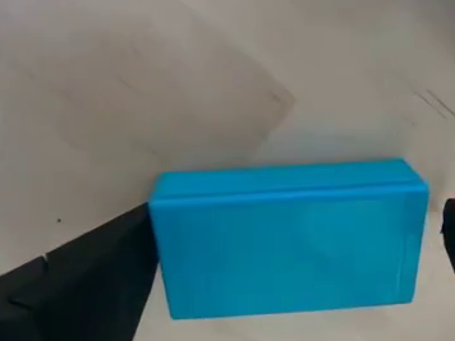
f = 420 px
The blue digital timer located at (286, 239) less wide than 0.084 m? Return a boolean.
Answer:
True
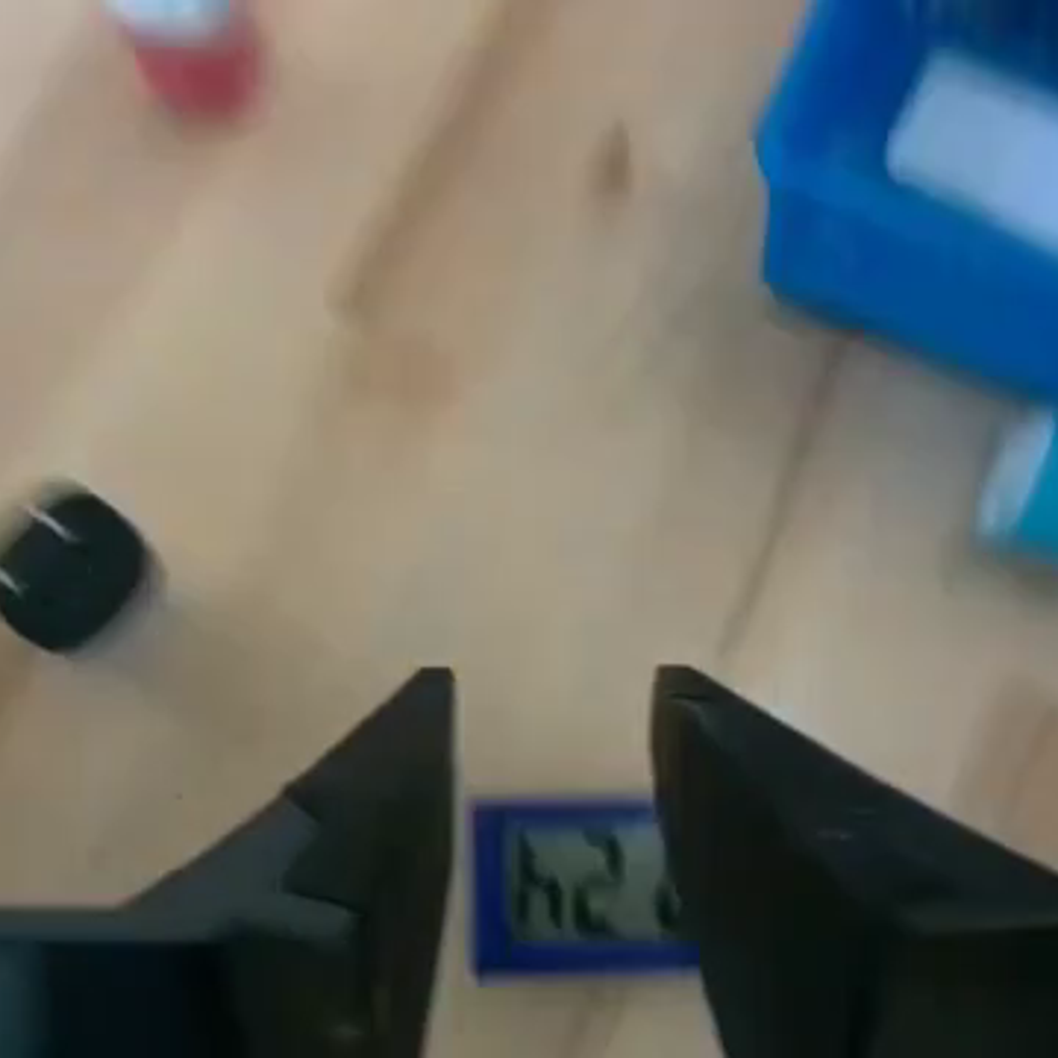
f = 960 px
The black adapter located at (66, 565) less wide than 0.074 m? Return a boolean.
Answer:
True
